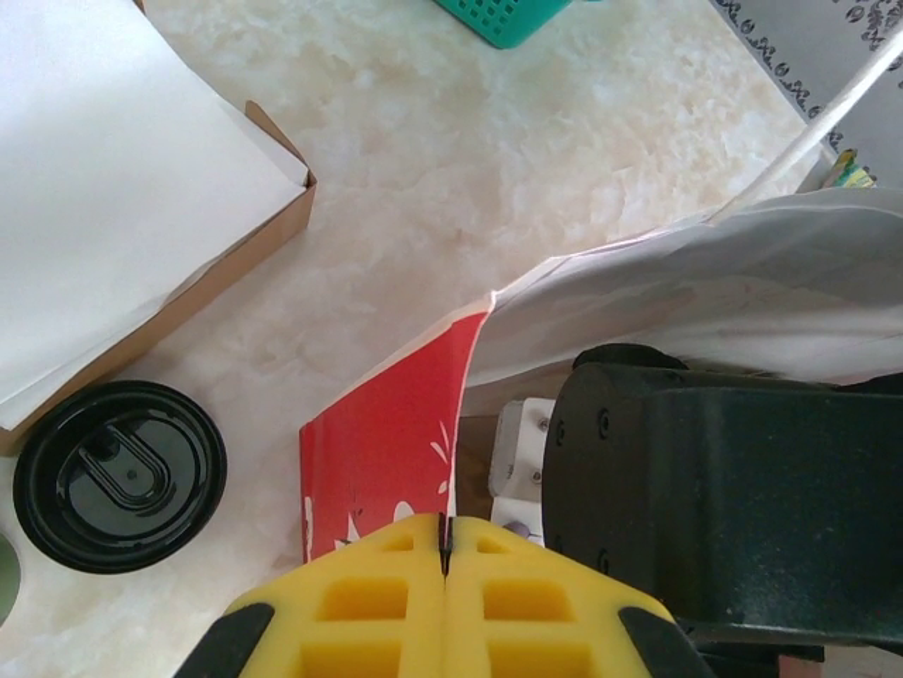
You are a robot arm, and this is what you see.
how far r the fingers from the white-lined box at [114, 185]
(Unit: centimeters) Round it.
28 cm in a straight line.
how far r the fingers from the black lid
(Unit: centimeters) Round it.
24 cm in a straight line.
